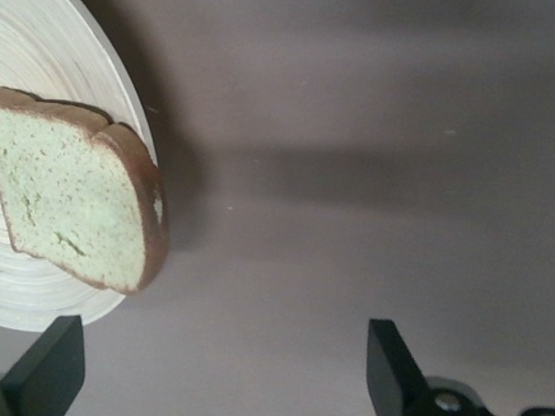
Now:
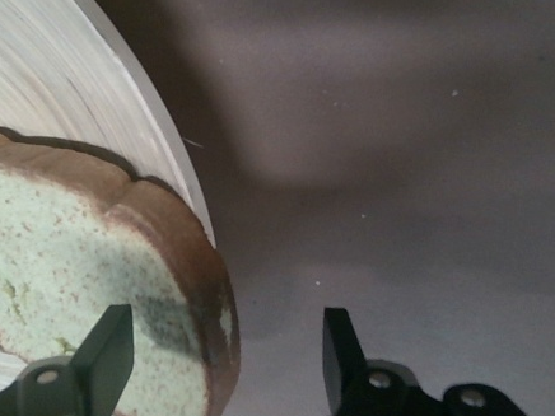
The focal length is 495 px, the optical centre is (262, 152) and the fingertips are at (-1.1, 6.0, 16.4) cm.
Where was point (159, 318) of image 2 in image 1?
[119, 203]
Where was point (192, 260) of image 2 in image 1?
[139, 166]
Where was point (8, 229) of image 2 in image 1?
[30, 155]
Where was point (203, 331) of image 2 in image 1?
[143, 208]
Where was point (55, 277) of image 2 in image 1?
[58, 186]
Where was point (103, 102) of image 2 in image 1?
[95, 76]
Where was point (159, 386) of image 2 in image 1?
[118, 252]
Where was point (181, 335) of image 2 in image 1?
[131, 213]
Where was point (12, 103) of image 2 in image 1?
[37, 77]
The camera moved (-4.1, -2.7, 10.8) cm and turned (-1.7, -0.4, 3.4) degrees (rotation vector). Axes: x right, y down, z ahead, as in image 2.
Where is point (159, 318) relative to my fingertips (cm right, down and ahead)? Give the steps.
Match in image 1: (119, 203)
Lens distortion: small
With the camera's turn undone = (119, 203) rotated by (1.7, 0.4, -3.4) degrees = (126, 196)
Disparity in y = 196 - 318 = -122 px
Pixels from centre = 196 - 152 = 44 px
Depth = (focal length * move down - pixels from centre * move ahead) / disparity = (495 * (-2.7) - 44 * 10.8) / (-122) = (-1336.5 - 475.2) / (-122) = -1811.7 / (-122) = 14.8 cm
Right of the camera = (x - centre x) * depth / focal length = (159 - 262) * 14.8 / 495 = -3.1 cm
Down from the camera = (y - centre y) * depth / focal length = (318 - 152) * 14.8 / 495 = 5.0 cm
From the fingertips = (right, down, depth) - fingertips = (-3.1, 5.0, 14.8) - (-1.1, 6.0, 16.4) = (-2.0, -1.0, -1.6) cm
Between the fingers? maybe
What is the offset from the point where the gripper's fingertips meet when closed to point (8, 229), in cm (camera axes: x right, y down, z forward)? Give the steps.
Match in image 1: (30, 155)
Lens distortion: small
With the camera's turn undone = (30, 155) rotated by (1.7, 0.4, -3.4) degrees = (34, 154)
Disparity in y = 154 - 229 = -75 px
Pixels from centre = 154 - 152 = 2 px
Depth = (focal length * move down - pixels from centre * move ahead) / disparity = (495 * (-2.7) - 2 * 10.8) / (-75) = (-1336.5 - 21.6) / (-75) = -1358.1 / (-75) = 18.1 cm
Right of the camera = (x - centre x) * depth / focal length = (8 - 262) * 18.1 / 495 = -9.3 cm
Down from the camera = (y - centre y) * depth / focal length = (229 - 152) * 18.1 / 495 = 2.8 cm
From the fingertips = (right, down, depth) - fingertips = (-9.3, 2.8, 18.1) - (-1.1, 6.0, 16.4) = (-8.2, -3.2, 1.7) cm
Between the fingers? no
